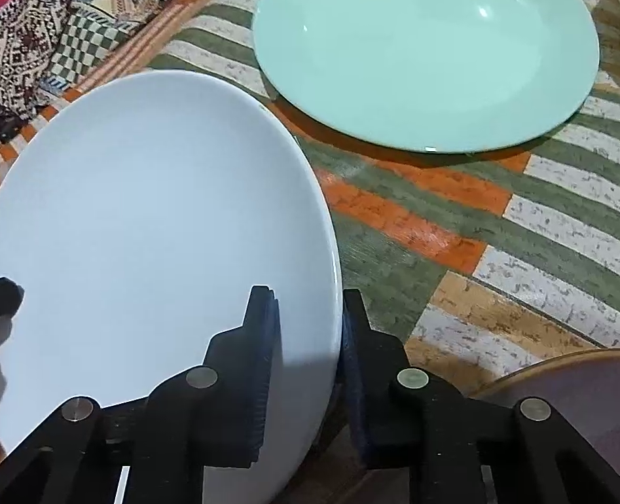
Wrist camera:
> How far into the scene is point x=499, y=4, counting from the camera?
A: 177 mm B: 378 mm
A: 177 mm
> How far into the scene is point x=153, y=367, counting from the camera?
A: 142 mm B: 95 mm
A: 142 mm
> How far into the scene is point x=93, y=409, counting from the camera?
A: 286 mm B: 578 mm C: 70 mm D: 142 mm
C: 70 mm
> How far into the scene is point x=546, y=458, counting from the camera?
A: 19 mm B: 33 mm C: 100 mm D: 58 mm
D: 58 mm
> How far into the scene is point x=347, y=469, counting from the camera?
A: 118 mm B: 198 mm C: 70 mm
A: 118 mm
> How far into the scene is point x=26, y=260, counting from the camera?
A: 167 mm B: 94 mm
A: 167 mm
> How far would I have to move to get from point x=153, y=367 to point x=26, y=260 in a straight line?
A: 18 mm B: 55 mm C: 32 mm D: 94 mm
D: 94 mm
